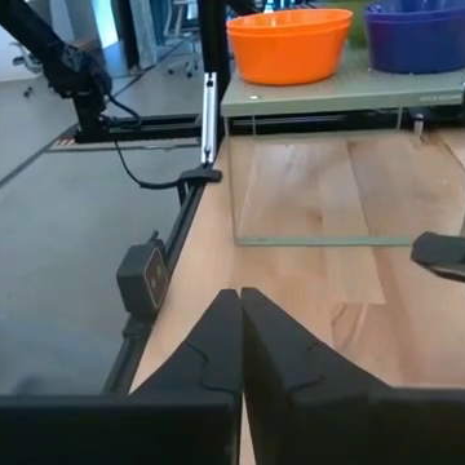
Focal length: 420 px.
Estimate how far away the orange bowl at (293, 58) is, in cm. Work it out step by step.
Physical size ≈ 10.2 cm
Edge pixels: (235, 59), (342, 51)
Size in pixels = sqrt((342 - 235)^2 + (59 - 51)^2) = 107 px
Depth = focal length * physical size / size in pixels = 420 * 10.2 / 107 = 40.0 cm
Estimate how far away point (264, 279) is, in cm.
40.6
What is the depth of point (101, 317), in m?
1.651
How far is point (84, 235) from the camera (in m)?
2.191
